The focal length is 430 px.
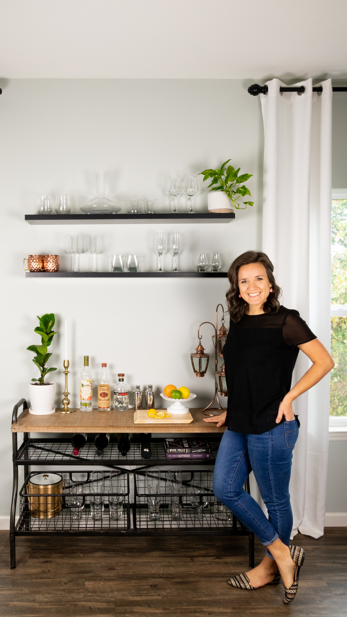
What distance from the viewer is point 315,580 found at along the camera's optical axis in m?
2.26

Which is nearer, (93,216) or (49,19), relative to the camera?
(49,19)

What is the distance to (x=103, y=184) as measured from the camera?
8.63 ft

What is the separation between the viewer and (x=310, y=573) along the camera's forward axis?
2.33m

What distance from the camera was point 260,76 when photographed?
8.89 feet

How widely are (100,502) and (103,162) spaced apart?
6.76 ft

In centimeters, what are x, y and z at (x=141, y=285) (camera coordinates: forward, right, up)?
(276, -20, 14)

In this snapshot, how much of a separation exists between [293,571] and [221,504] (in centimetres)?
58

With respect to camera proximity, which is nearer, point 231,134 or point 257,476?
point 257,476

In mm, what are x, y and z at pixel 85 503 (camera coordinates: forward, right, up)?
(2684, -549, -1208)

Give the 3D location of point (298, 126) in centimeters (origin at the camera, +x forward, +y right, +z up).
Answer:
(265, 77, 112)

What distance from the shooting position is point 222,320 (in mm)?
2645

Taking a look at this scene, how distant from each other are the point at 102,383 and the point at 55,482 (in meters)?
0.64

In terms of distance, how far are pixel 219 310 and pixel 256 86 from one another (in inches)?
54.6

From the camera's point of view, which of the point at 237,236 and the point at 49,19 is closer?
the point at 49,19

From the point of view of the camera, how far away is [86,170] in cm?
274

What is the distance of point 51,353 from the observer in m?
2.74

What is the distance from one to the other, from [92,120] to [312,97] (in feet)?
4.51

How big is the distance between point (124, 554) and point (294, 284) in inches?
73.2

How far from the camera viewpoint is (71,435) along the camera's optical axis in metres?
2.76

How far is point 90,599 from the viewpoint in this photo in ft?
6.81
